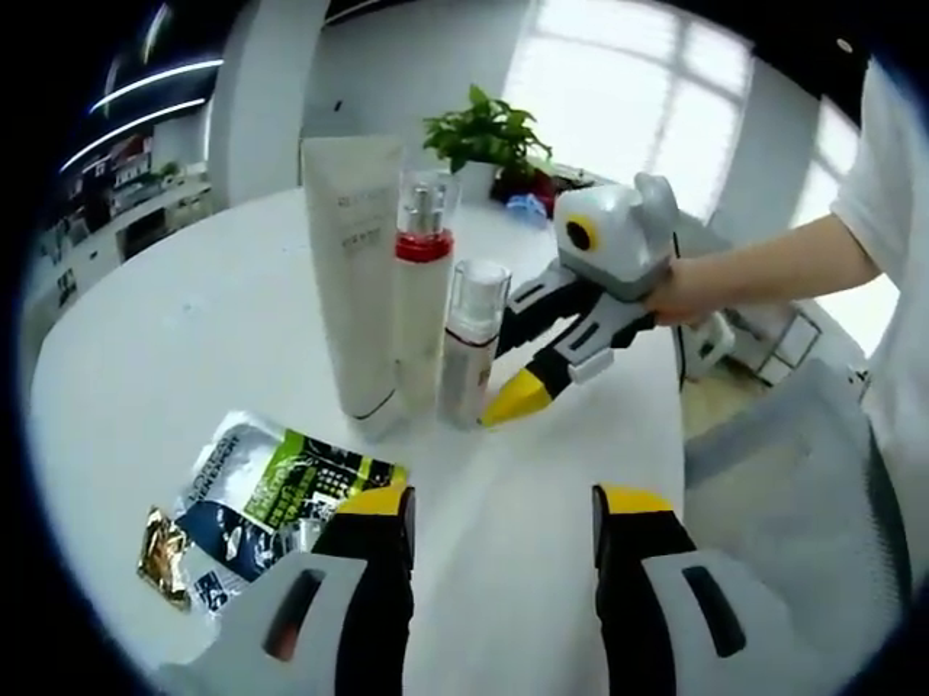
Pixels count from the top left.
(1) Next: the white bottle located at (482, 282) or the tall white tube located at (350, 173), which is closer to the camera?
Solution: the tall white tube
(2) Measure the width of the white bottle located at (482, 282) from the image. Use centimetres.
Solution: 3.1 centimetres
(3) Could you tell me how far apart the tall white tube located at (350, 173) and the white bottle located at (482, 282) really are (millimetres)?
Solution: 88 millimetres
